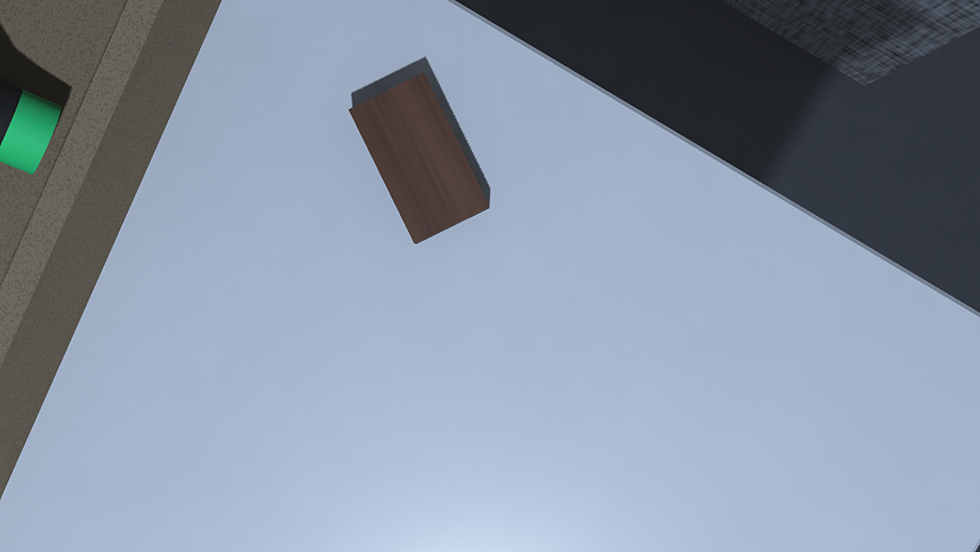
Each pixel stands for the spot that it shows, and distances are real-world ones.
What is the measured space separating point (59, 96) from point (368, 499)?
21.0cm

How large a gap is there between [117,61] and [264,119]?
86mm

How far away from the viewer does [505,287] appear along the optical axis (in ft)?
1.892

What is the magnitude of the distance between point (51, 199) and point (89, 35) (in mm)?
102

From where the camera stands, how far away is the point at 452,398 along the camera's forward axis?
1.892 feet

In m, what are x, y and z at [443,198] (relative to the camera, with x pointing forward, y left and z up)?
(0.559, 0.019, 0.031)

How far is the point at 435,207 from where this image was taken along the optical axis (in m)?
0.559

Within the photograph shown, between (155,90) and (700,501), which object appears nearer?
(155,90)

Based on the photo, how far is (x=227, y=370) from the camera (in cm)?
57.7

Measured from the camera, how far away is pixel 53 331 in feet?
1.793

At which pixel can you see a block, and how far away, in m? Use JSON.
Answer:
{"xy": [419, 158], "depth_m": 0.560}

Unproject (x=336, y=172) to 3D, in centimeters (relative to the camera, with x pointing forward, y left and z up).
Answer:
(57.7, 6.4, 4.3)

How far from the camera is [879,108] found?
1503 millimetres

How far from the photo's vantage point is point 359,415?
57.7 centimetres

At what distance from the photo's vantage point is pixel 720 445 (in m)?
0.577

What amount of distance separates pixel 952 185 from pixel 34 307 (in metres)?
1.202

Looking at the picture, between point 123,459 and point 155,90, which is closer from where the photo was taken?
point 155,90
